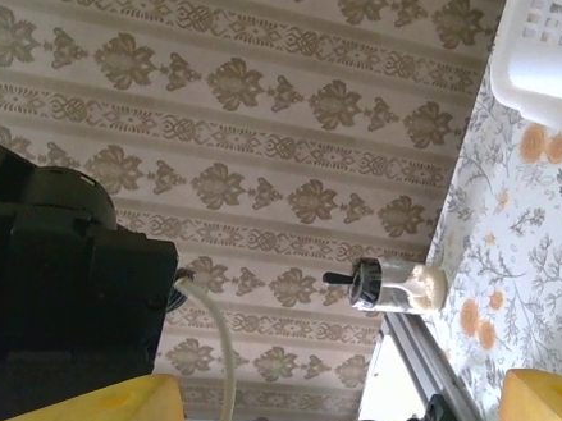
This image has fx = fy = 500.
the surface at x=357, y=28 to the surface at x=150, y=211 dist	37.0 centimeters
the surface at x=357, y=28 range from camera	63.5 centimeters
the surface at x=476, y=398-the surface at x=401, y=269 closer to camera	The surface at x=476, y=398
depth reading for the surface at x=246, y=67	64.5 centimeters
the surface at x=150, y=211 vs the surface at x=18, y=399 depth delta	58.6 centimeters
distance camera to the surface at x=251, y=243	73.5 centimeters
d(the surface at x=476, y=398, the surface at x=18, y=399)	48.8 centimeters
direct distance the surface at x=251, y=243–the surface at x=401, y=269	22.4 centimeters
